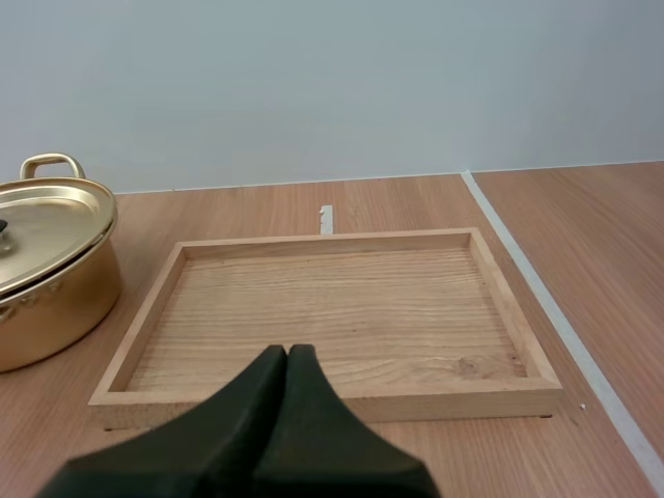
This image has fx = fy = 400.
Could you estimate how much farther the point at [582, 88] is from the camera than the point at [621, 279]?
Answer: The gap is 0.107 m.
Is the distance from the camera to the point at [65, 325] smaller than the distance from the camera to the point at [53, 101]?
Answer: yes
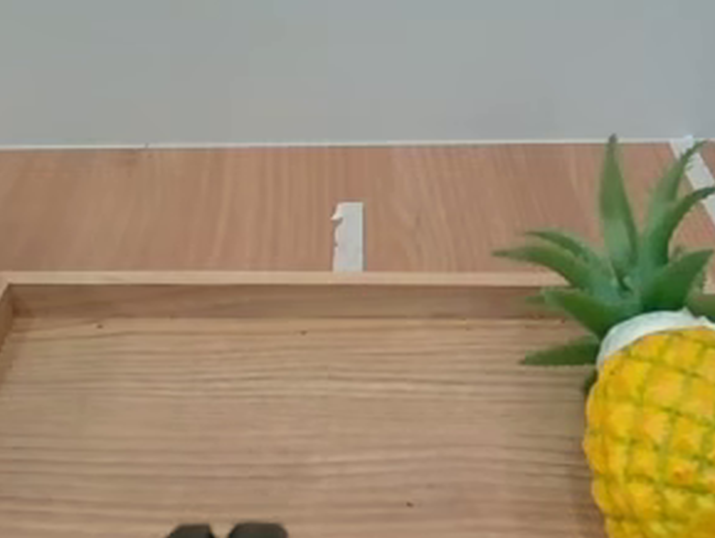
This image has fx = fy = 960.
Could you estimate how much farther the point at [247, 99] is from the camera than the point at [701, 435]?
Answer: The gap is 0.251 m.
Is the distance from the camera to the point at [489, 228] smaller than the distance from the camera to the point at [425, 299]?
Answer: no
